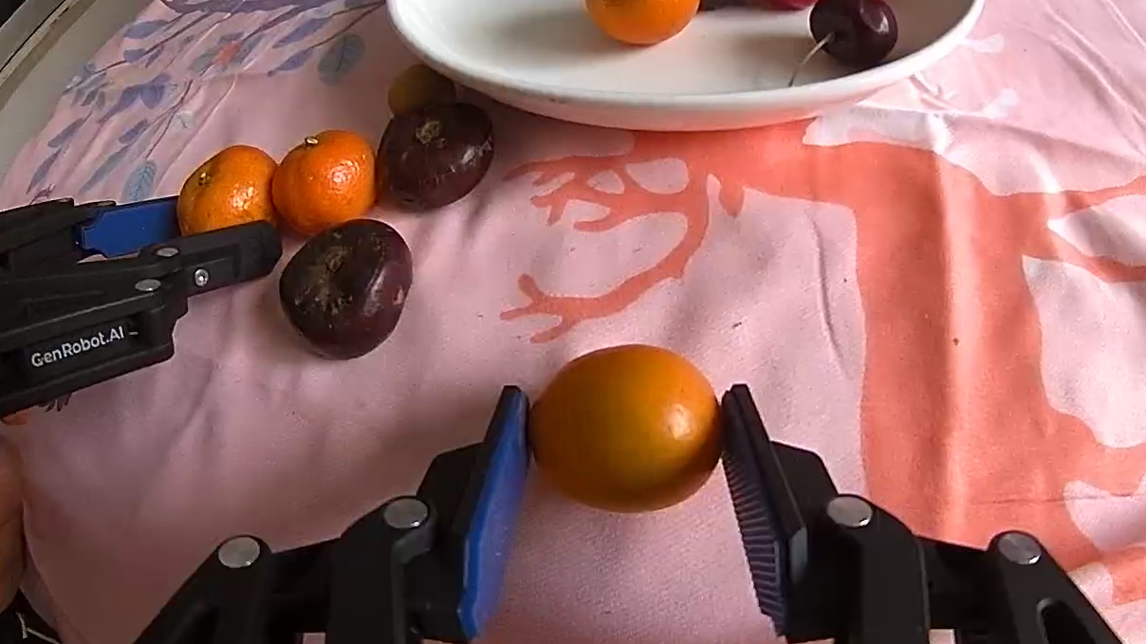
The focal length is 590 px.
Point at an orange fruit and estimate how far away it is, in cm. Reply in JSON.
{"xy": [625, 428], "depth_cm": 10.4}
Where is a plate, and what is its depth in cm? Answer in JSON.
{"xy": [469, 14], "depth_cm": 22.9}
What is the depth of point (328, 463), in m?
0.135
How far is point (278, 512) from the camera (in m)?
0.126
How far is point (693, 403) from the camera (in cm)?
10.9
